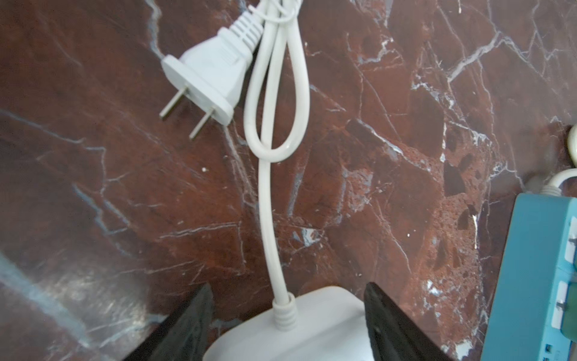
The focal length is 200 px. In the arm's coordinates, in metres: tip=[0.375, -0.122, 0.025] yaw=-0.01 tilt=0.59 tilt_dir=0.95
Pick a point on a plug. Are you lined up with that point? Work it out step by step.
Plug: pixel (207, 73)
Spot straight below the gripper: (279, 286)
Offset right in the image ≈ -0.034 m
Offset up in the image ≈ 0.092 m
Image right, in the arm's axes = (cos(yaw), sin(yaw)) = (cos(-0.01), sin(-0.01)) = (1.000, -0.010)
Image up, in the arm's axes = (-sin(yaw), cos(yaw)) = (0.010, 1.000)
Move = offset right × image right + offset up × image up = -0.034 × (1.000, -0.010) + 0.092 × (0.010, 1.000) = (-0.033, 0.092) m
New position = tip + move = (0.375, -0.122) + (-0.033, 0.092) = (0.342, -0.030) m
Distance to move = √((-0.033)² + 0.092²) = 0.098 m
Lined up (within 0.02 m)? 0.098 ≥ 0.02, so no
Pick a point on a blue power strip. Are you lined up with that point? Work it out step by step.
Blue power strip: pixel (526, 336)
Spot straight below the gripper: (279, 286)
Offset right in the image ≈ 0.196 m
Offset up in the image ≈ -0.063 m
Image right, in the arm's axes = (cos(yaw), sin(yaw)) = (cos(-0.01), sin(-0.01)) = (1.000, -0.010)
Image up, in the arm's axes = (-sin(yaw), cos(yaw)) = (0.010, 1.000)
Move = offset right × image right + offset up × image up = 0.196 × (1.000, -0.010) + (-0.063) × (0.010, 1.000) = (0.195, -0.065) m
New position = tip + move = (0.375, -0.122) + (0.195, -0.065) = (0.570, -0.187) m
Distance to move = √(0.195² + (-0.065)²) = 0.206 m
Lined up (within 0.02 m)? 0.206 ≥ 0.02, so no
